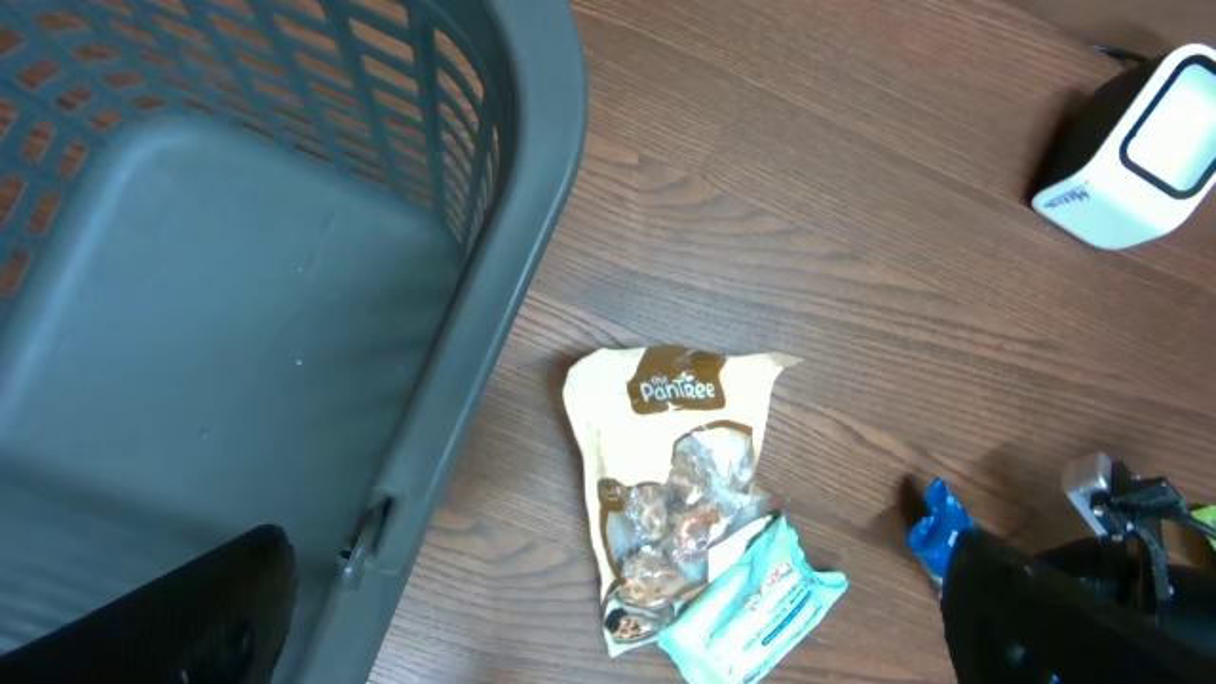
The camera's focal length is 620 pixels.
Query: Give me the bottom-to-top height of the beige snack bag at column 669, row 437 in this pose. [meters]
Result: I'd say 0.060 m.
